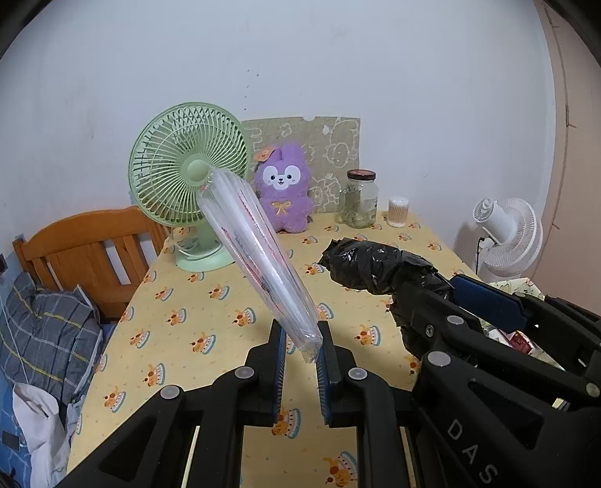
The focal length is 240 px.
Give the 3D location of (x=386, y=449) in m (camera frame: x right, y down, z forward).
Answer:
(0.021, 0.048, 0.039)

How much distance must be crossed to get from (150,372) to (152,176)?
28.8 centimetres

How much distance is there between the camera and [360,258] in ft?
0.44

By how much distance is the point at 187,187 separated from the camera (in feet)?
1.12

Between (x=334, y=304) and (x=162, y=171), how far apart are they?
342mm

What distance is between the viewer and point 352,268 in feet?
0.45

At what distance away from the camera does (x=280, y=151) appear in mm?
583

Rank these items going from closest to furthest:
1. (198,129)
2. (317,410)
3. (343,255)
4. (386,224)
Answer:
(343,255), (317,410), (198,129), (386,224)

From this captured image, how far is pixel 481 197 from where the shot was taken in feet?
2.38

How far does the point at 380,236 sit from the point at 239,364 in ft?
1.41

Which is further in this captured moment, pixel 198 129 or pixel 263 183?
pixel 263 183

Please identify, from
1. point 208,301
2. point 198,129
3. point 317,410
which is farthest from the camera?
point 208,301

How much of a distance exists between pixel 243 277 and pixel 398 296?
36.4 centimetres

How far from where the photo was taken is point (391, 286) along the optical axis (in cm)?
12.7

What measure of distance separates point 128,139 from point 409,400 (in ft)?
2.54

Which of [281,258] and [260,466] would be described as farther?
[260,466]

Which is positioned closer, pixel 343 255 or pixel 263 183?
pixel 343 255

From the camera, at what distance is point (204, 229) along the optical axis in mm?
494

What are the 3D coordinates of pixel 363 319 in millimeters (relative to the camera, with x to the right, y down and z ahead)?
(94, 111, 337)

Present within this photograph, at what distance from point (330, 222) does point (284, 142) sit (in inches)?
9.72

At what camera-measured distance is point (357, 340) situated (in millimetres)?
304

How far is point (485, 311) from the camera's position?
0.10 metres

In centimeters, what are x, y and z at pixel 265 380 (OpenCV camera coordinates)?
(-1.2, 4.5, 7.1)
